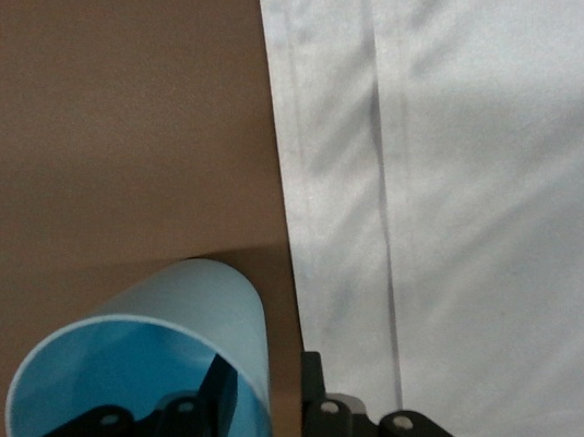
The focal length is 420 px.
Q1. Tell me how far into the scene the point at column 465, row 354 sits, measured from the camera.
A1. About 198 mm

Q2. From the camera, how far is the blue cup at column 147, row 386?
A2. About 177 mm

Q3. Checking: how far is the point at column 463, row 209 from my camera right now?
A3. About 183 mm

